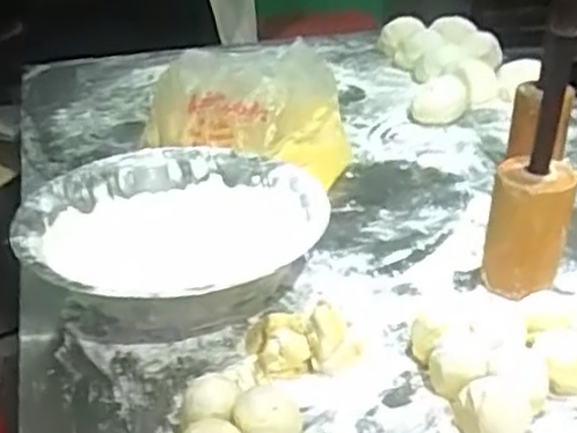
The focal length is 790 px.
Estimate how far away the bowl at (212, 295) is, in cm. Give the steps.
Opposite edges: (22, 267), (328, 197)
Real size ~ 30.0 cm
Size in pixels = sqrt((328 - 22)**2 + (267 - 197)**2) = 314 px
Distance = focal length * real size / size in pixels = 790 * 30.0 / 314 = 75.5 cm
